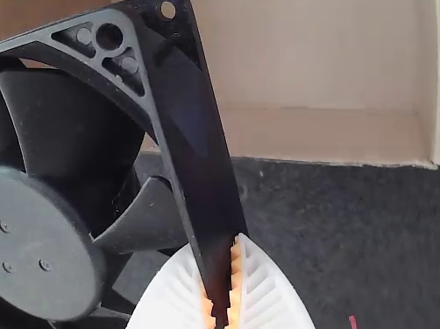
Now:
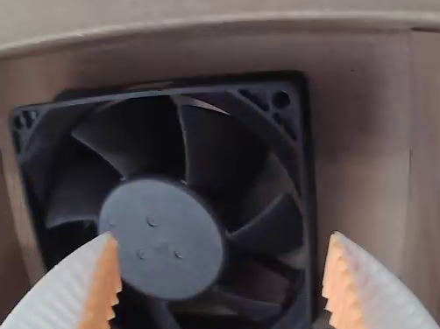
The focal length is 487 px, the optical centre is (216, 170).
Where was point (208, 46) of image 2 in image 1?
out of view
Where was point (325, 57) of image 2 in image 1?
out of view
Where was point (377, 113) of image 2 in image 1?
out of view
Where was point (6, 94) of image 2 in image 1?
out of view
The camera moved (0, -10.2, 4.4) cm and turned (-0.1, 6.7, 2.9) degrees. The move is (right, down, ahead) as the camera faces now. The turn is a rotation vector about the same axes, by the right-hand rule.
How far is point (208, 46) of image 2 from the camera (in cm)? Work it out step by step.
Match in image 1: out of view, so can't triangulate
Estimated depth ≈ 15.3 cm
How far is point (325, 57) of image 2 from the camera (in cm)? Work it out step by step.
Match in image 1: out of view, so can't triangulate
Estimated depth ≈ 14.5 cm
